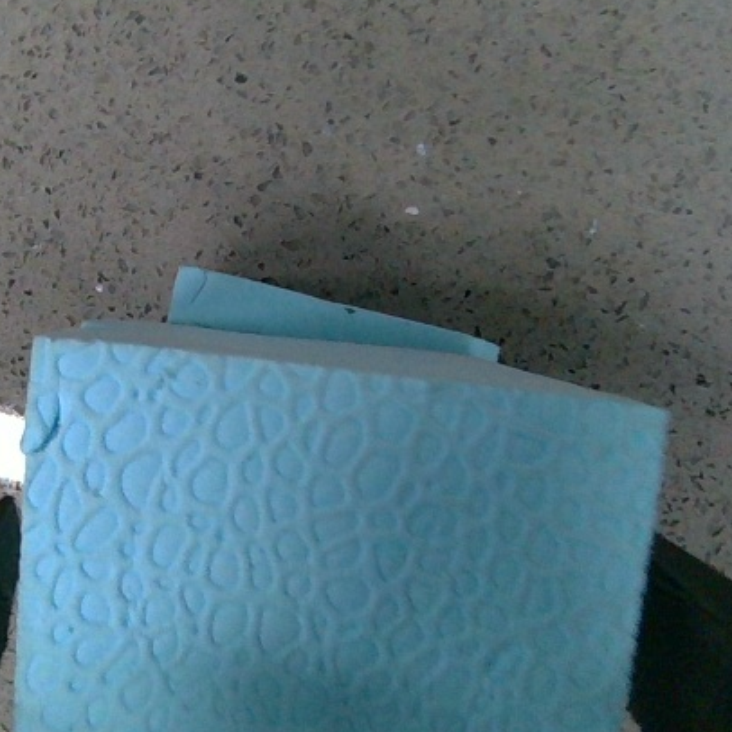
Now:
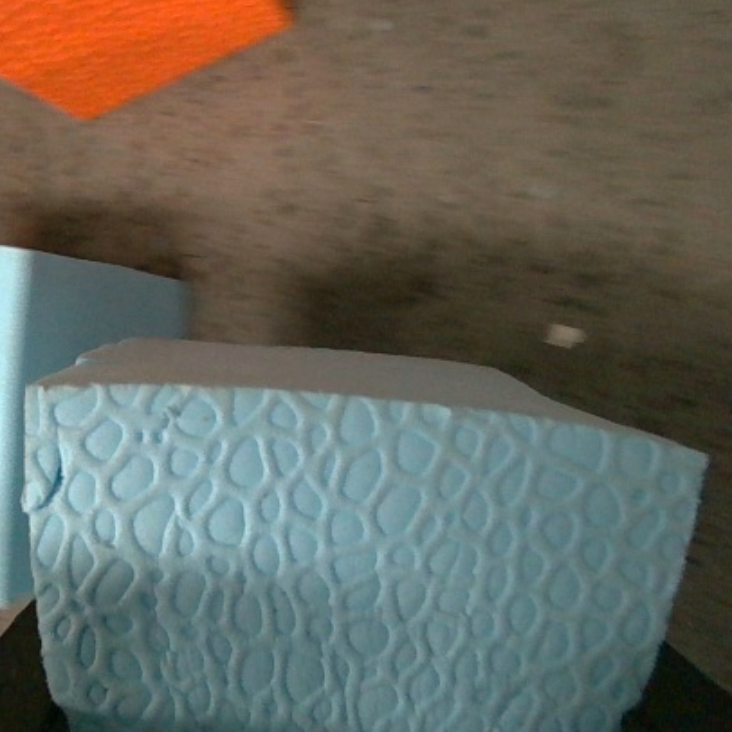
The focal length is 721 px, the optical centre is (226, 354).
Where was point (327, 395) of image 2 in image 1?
moved
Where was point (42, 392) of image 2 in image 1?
moved
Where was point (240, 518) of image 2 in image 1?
moved
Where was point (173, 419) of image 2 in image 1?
moved
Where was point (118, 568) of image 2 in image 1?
moved
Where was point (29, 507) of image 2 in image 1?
moved
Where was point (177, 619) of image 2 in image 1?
moved
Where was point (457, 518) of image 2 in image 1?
moved
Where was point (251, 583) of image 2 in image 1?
moved
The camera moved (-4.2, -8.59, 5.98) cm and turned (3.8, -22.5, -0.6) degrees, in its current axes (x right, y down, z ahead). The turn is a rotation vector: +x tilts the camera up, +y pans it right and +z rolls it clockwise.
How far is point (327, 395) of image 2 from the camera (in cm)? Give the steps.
In image 1: it moved, so can't triangulate
Depth: about 6.1 cm
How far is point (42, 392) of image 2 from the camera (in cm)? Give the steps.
In image 1: it moved, so can't triangulate
Depth: about 6.3 cm
